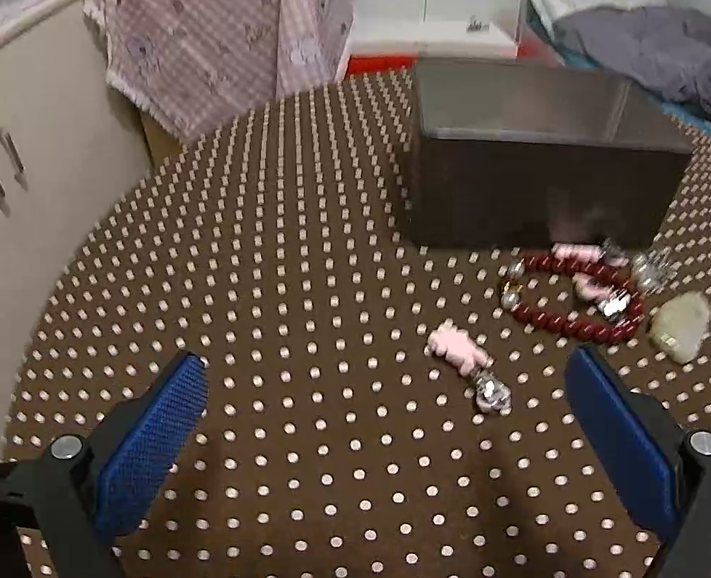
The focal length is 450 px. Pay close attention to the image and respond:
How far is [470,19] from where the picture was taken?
1421 mm

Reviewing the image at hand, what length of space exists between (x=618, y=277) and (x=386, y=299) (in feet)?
0.385

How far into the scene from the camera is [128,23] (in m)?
0.784

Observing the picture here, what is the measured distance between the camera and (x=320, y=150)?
0.285m

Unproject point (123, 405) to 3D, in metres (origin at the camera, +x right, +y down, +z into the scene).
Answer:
(-0.051, 0.027, 0.088)

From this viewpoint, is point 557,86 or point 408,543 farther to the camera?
point 557,86

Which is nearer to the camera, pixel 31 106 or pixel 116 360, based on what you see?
pixel 116 360

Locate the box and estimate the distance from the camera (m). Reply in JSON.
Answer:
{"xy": [536, 163], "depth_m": 0.180}

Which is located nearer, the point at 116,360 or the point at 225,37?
the point at 116,360

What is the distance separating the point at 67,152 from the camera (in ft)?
2.434

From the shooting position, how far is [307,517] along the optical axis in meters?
0.140

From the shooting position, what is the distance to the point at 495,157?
0.590ft

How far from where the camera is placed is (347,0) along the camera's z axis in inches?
46.28

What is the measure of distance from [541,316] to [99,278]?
0.222 meters

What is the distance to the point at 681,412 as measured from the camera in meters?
0.152

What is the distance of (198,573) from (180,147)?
1106 mm

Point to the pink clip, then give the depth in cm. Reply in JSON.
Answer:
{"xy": [467, 363], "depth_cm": 17.3}

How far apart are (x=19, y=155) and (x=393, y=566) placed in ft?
2.650

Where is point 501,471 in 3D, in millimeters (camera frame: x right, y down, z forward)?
(51, 68, 148)
